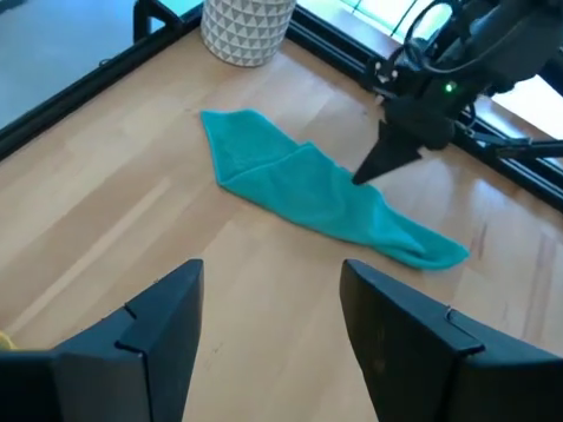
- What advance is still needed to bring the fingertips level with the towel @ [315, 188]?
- around 0.384 metres
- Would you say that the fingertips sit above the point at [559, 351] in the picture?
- yes
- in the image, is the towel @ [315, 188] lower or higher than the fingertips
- higher
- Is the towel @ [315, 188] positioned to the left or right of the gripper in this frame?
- right
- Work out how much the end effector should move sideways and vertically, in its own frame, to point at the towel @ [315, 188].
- right by 0.091 metres, down by 0.080 metres
